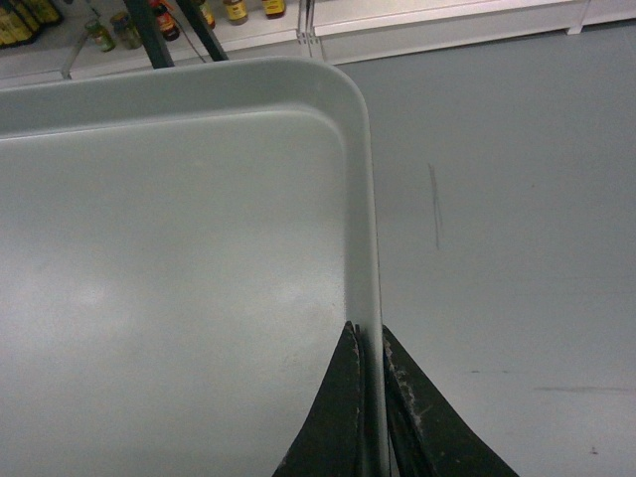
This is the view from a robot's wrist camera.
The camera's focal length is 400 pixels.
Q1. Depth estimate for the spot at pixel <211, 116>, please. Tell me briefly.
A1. The camera is 148 mm from the spot at pixel <211, 116>.

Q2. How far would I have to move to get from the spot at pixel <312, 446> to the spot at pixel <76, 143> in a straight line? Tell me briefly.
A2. Just about 151 mm.

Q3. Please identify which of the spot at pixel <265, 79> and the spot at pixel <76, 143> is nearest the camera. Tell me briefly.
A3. The spot at pixel <265, 79> is closer to the camera.

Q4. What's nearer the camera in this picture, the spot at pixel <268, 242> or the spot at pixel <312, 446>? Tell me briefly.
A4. The spot at pixel <312, 446> is closer to the camera.

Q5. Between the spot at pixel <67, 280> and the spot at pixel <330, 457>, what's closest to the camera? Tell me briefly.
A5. The nearer one is the spot at pixel <330, 457>.

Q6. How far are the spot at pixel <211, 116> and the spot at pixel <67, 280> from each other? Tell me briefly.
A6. About 75 mm.

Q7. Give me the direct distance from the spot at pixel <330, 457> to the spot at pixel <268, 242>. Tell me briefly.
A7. About 73 mm, straight-line.

